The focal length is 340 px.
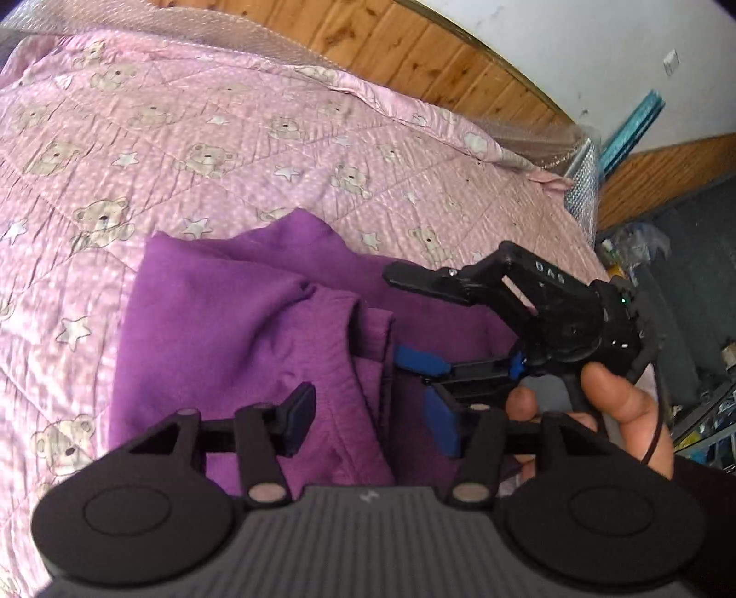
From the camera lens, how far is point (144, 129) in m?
0.270

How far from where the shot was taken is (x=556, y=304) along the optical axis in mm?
177

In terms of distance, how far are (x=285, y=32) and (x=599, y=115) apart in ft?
2.986

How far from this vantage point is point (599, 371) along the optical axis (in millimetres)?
173

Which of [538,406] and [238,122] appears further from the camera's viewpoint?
[238,122]

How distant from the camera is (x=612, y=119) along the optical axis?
75.6 centimetres

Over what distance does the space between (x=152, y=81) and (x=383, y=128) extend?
379 millimetres

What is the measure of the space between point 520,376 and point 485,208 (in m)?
0.405

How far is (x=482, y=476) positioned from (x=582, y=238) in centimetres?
97.7

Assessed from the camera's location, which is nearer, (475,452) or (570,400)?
(475,452)

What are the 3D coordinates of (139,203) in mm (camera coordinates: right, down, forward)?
(-195, -91, 230)

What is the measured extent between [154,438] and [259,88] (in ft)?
1.612

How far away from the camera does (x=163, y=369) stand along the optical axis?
0.157m

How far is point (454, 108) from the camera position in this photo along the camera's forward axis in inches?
25.79

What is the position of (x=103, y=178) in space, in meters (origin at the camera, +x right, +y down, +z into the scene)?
(-0.240, -0.120, 0.219)

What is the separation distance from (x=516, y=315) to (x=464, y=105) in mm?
670

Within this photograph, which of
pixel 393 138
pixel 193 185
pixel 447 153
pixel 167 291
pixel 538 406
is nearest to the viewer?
pixel 167 291

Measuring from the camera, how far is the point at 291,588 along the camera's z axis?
0.037m

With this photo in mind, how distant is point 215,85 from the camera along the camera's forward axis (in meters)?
0.362

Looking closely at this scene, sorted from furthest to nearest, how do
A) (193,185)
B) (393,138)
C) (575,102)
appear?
(575,102) → (393,138) → (193,185)

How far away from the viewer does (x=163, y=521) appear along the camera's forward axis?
0.045 metres

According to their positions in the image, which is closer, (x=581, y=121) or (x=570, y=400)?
(x=570, y=400)

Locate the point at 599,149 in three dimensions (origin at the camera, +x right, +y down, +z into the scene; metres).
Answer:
(0.731, -0.519, 0.822)
